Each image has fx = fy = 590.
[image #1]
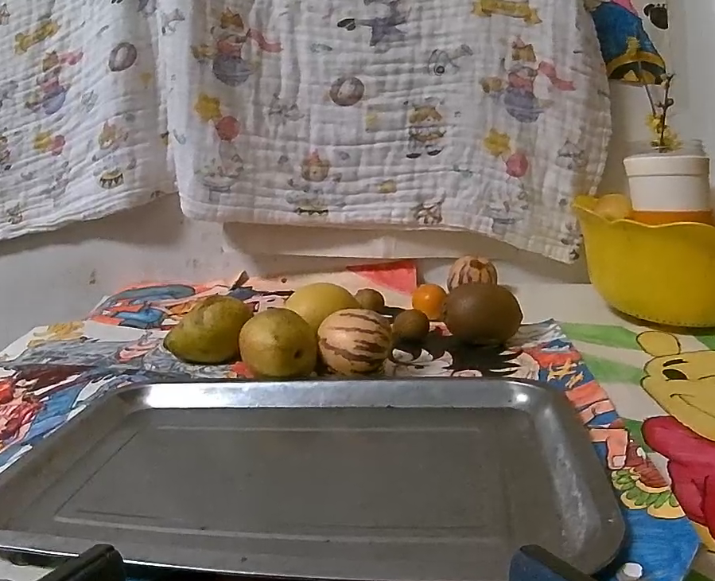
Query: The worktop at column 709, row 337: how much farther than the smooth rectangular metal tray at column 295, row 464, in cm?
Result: 15.5
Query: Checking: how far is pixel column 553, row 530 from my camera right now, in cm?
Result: 22.5
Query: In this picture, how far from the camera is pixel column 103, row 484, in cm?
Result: 28.8
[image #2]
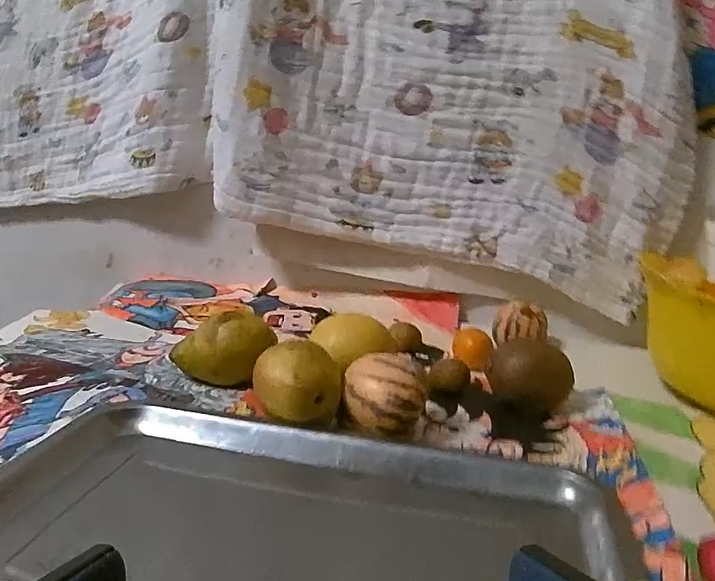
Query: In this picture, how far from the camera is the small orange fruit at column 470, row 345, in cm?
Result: 47.5
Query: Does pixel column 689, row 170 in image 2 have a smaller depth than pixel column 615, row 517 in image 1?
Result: no
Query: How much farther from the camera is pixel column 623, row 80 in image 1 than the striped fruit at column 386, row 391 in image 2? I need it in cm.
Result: 24.8
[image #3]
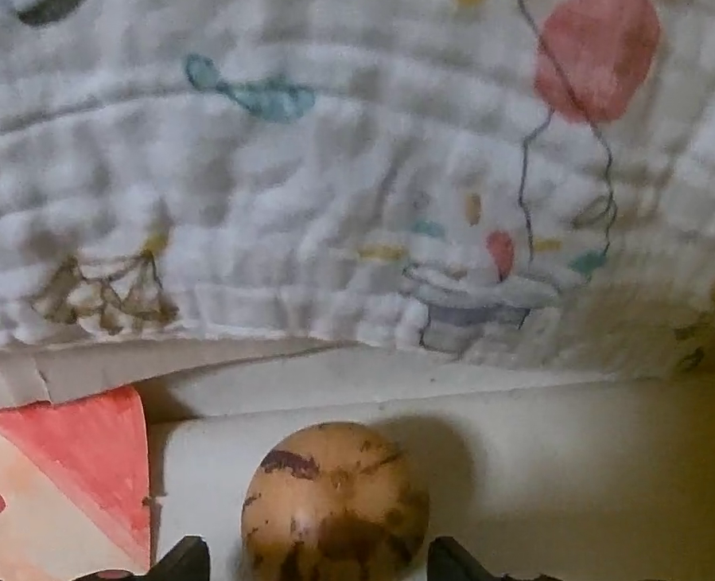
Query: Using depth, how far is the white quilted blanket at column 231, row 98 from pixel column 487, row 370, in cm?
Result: 12.7
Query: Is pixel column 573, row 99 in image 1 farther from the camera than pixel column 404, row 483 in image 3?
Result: yes
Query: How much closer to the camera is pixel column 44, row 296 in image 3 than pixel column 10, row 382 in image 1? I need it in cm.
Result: 30.2
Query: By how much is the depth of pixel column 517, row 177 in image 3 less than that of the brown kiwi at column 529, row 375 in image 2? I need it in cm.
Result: 28.7
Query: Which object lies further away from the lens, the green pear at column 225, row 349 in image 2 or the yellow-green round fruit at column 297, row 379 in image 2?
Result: green pear
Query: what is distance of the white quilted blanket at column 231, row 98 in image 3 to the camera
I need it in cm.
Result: 9.3
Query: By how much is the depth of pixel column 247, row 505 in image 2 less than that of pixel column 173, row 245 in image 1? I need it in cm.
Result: 43.7
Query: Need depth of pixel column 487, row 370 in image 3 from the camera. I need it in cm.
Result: 18.8
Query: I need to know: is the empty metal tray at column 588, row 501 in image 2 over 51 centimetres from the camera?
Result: no
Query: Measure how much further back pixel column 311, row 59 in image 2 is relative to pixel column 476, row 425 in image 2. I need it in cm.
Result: 17.3
